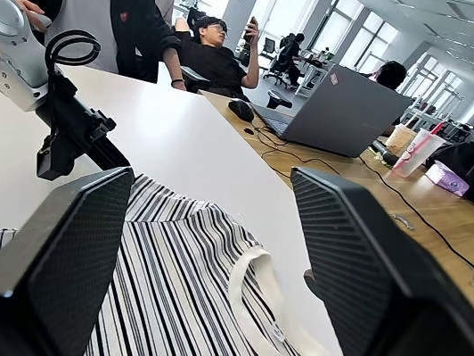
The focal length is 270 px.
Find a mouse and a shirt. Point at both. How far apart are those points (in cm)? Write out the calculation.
Mouse: pixel (241, 110), depth ≈ 82.3 cm
Shirt: pixel (85, 8), depth ≈ 98.3 cm
Gap in the image plane ≈ 67.8 cm
Depth gap = 98.3 - 82.3 = 16.0 cm
Straight-line distance = √(gap in the image plane² + depth gap²) = √(67.8² + 16.0²) = 69.7 cm
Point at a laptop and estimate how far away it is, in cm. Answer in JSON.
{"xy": [348, 110], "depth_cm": 76.4}
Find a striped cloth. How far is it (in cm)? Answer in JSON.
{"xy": [167, 306], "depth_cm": 24.2}
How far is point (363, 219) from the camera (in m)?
0.064
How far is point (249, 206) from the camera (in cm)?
43.3
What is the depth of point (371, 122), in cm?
81.8
